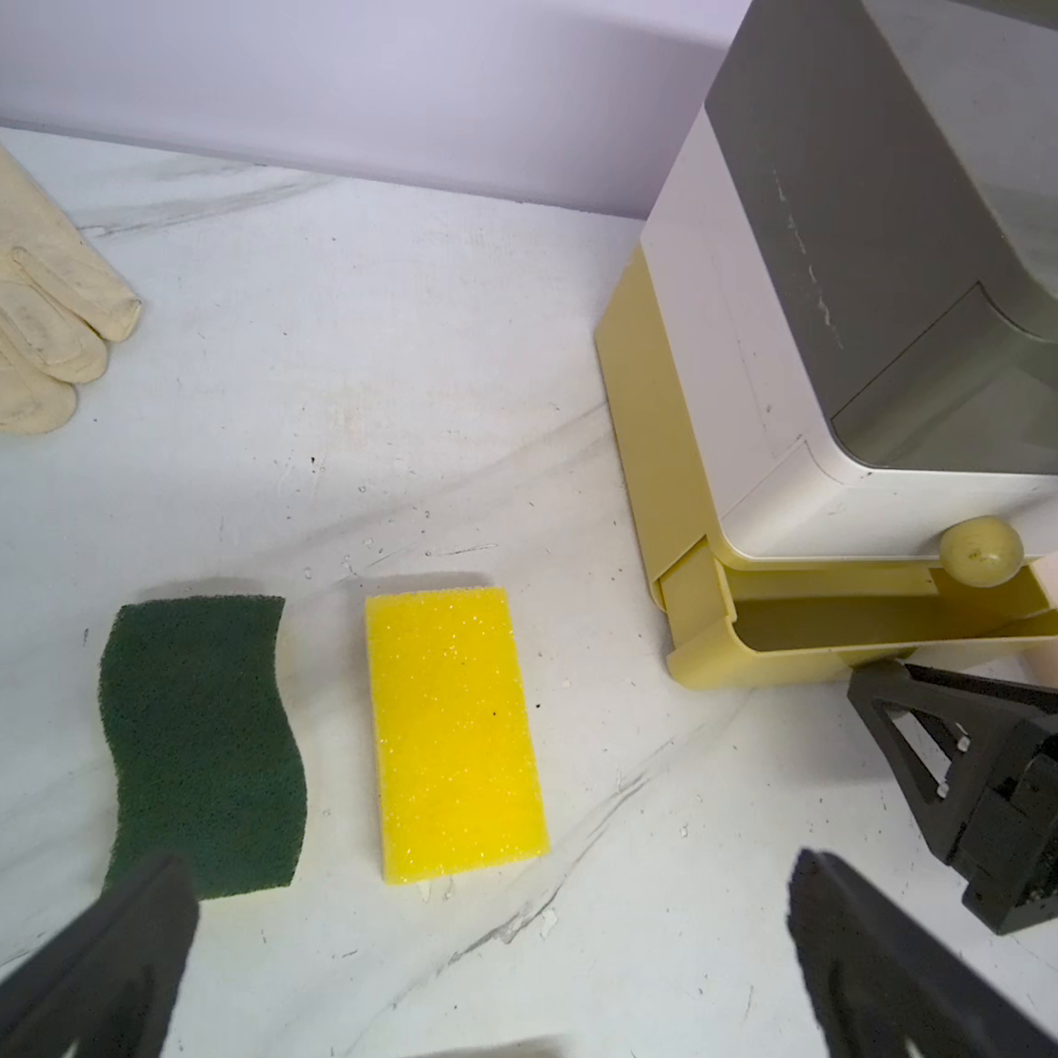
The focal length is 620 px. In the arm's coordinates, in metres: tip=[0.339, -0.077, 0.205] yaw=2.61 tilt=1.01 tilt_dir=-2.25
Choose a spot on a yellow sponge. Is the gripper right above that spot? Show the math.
Yellow sponge: at (461, 800)
Going straight down, the gripper lands at: (398, 904)
Gap right in the image ≈ 0.022 m
Gap up in the image ≈ 0.036 m
Image right, in the arm's axes = (cos(yaw), sin(yaw)) = (cos(2.61), sin(2.61)) = (-0.862, 0.507)
Image up, in the arm's axes = (-sin(yaw), cos(yaw)) = (-0.507, -0.862)
Move = gap right × image right + gap up × image up = 0.022 × (-0.862, 0.507) + 0.036 × (-0.507, -0.862) = (-0.037, -0.020) m
New position = tip + move = (0.339, -0.077) + (-0.037, -0.020) = (0.302, -0.097) m
Distance to move = √((-0.037)² + (-0.020)²) = 0.042 m
Lined up (within 0.02 m)? 0.042 ≥ 0.02, so no
